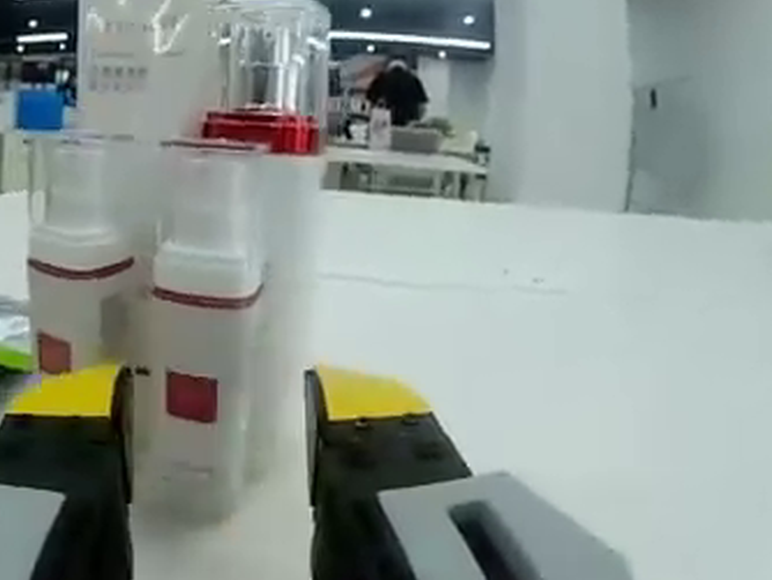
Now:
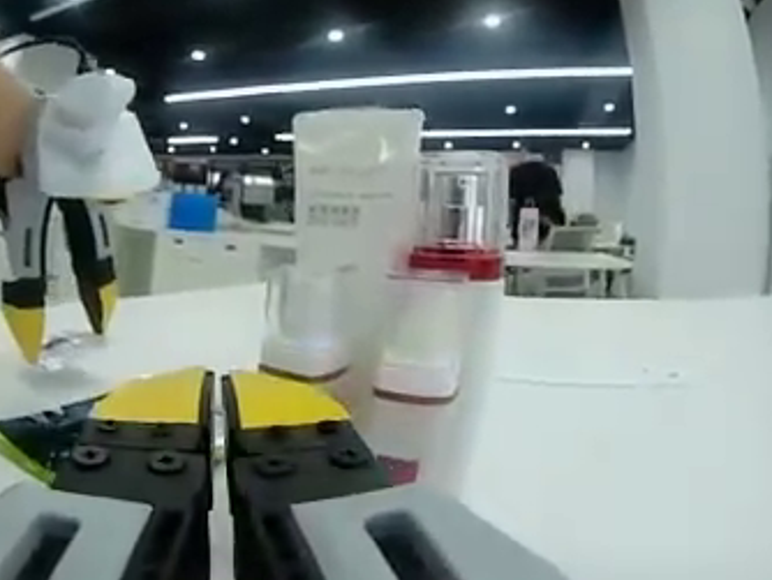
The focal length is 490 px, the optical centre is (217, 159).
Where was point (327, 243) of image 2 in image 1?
[107, 111]
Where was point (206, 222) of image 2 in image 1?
[54, 122]
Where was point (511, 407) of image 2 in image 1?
[358, 306]
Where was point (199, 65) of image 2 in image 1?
out of view
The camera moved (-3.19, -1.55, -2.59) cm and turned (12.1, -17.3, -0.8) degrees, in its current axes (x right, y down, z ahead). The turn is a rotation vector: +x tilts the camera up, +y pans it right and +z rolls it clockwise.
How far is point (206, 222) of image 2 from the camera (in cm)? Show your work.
Same point in image 1: (54, 122)
Lens distortion: too large to triangulate
Estimated depth ≈ 316.2 cm
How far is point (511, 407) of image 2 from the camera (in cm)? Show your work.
Same point in image 1: (358, 306)
Lens distortion: too large to triangulate
Estimated depth ≈ 29.9 cm
